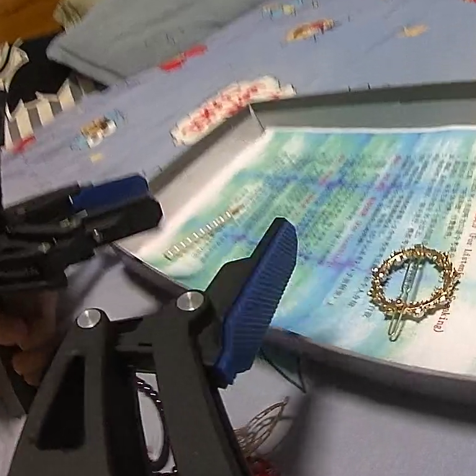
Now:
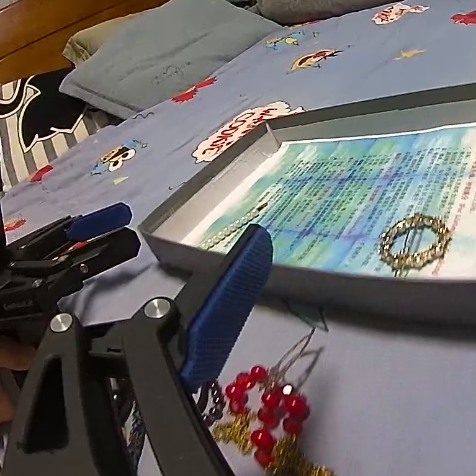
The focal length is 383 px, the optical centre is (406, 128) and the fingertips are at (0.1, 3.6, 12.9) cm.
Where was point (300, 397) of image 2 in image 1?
[272, 474]
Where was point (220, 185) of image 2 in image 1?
[194, 176]
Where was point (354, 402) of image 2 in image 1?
out of view
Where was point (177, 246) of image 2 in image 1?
[130, 257]
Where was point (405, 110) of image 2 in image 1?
[409, 104]
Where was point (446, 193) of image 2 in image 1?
[454, 217]
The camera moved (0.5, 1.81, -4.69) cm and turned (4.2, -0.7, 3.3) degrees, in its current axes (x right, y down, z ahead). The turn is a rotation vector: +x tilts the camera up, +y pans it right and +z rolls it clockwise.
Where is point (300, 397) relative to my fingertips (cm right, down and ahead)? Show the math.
Match in image 1: (272, 474)
Lens distortion: too large to triangulate
Estimated depth ≈ 12.1 cm
Right of the camera ≈ -4.3 cm
Down from the camera ≈ 10.8 cm
Offset = (right, down, depth) − fingertips = (-4.3, 10.8, 12.1) − (0.1, 3.6, 12.9) = (-4.4, 7.2, -0.8) cm
Between the fingers? no
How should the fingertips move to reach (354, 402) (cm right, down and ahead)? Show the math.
Match in image 1: out of view, so can't triangulate
Estimated depth ≈ 12.2 cm
Right of the camera ≈ -2.1 cm
Down from the camera ≈ 10.9 cm
Offset = (right, down, depth) − fingertips = (-2.1, 10.9, 12.2) − (0.1, 3.6, 12.9) = (-2.2, 7.3, -0.7) cm
Between the fingers? no
